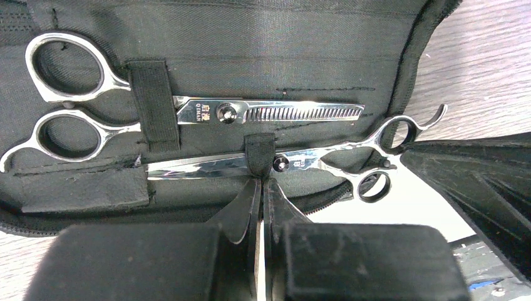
sideways offset the plain scissors at 221,165 vs gripper
I need it in cm. Round it. Answer: About 2 cm left.
Is the target, the silver thinning scissors at 200,110, left or right of where the fingers are? Answer: Left, that's it.
